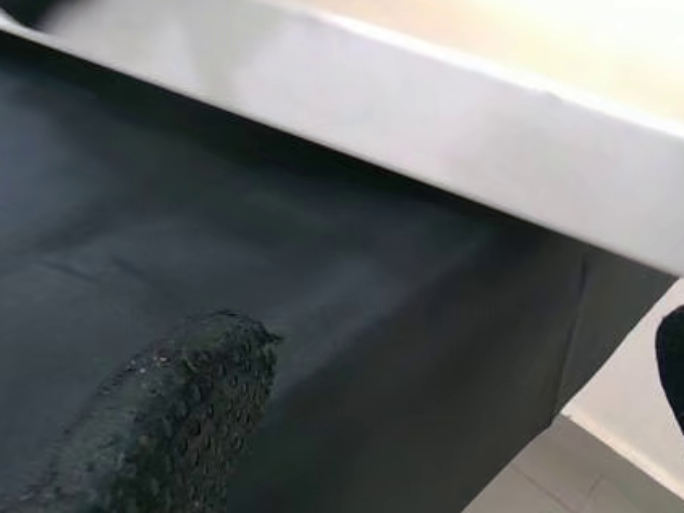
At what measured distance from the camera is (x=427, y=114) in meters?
0.14

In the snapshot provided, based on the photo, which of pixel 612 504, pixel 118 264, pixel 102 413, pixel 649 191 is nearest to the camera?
pixel 102 413

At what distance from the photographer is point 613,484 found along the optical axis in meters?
0.84

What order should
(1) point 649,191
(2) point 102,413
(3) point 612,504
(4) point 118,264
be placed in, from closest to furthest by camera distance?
(2) point 102,413 → (1) point 649,191 → (4) point 118,264 → (3) point 612,504

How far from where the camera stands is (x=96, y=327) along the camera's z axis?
0.15 m

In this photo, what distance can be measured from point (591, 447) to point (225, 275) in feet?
2.69

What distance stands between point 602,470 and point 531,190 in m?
0.83

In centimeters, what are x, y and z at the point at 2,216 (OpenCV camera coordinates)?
(-8.1, -1.0, 17.0)

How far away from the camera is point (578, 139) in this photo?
13.1 cm

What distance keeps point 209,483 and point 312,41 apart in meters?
0.10

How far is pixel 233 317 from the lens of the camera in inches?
3.68

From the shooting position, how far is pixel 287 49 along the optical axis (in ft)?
0.50

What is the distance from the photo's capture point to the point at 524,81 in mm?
134

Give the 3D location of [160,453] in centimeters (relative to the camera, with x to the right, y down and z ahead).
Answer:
(-1.8, 1.9, 6.7)

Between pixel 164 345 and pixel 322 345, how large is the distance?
6.1cm

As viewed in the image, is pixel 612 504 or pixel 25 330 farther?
pixel 612 504

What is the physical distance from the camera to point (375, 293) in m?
0.15

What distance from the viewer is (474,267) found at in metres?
0.16

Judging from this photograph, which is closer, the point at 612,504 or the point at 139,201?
the point at 139,201

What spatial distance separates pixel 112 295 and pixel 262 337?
6.9 centimetres

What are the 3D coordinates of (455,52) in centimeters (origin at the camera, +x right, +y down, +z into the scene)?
(2.4, -4.3, 14.1)

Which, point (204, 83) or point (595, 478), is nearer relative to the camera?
point (204, 83)

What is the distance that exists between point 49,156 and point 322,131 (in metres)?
0.08
